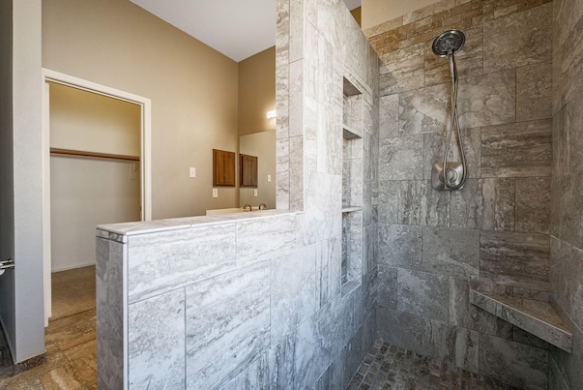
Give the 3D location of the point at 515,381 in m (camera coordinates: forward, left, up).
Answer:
(1.50, -1.33, -1.11)

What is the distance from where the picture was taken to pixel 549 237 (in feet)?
4.65

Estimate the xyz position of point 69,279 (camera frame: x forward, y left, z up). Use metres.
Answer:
(3.04, 2.71, -1.02)

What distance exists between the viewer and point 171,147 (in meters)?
2.71

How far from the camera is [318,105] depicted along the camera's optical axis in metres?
1.20

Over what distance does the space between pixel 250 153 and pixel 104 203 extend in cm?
243

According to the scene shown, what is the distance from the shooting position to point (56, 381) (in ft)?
4.69

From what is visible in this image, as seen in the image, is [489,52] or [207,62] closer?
[489,52]

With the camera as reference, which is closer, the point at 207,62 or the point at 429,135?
the point at 429,135

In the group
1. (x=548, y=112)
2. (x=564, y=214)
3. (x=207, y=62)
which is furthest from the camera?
(x=207, y=62)

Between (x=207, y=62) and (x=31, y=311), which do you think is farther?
(x=207, y=62)

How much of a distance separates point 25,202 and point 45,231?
2.13 feet

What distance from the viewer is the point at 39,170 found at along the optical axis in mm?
1570

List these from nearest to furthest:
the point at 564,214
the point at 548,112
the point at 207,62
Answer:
the point at 564,214
the point at 548,112
the point at 207,62

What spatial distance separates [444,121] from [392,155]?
0.39 metres

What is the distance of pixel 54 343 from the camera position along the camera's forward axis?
69.5 inches

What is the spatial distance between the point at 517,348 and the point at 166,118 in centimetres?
339

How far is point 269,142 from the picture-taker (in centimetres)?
314

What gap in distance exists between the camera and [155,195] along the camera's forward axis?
2.59 meters

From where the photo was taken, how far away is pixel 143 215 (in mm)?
2527

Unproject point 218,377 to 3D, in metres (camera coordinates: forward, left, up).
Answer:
(0.77, 0.22, -0.56)

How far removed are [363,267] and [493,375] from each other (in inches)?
39.6

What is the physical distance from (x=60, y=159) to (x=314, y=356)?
4078 millimetres
